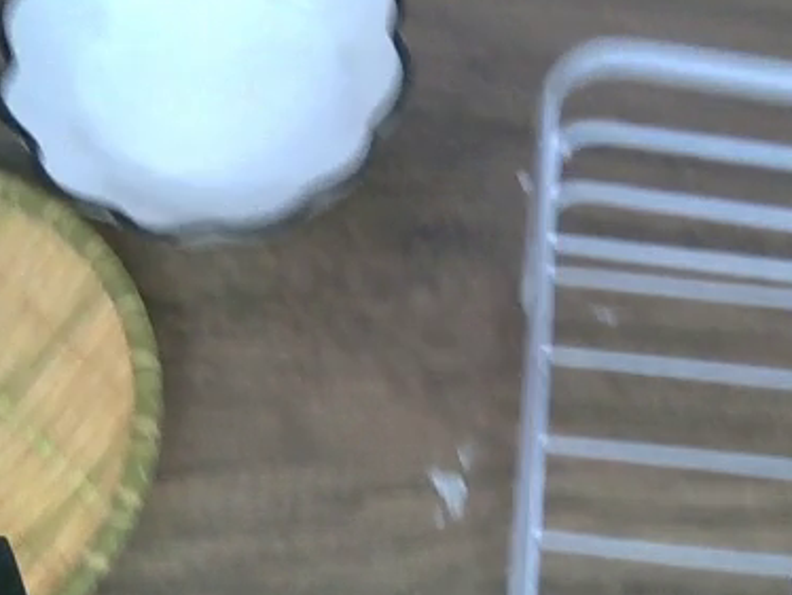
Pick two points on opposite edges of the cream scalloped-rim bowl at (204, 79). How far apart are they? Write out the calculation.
True span ≈ 13.4 cm
Edge pixels: (7, 60), (403, 60)
Span in pixels = 403 − 7 = 396 px
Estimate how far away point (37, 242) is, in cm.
28.5
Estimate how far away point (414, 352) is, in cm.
30.1
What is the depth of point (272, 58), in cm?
32.0
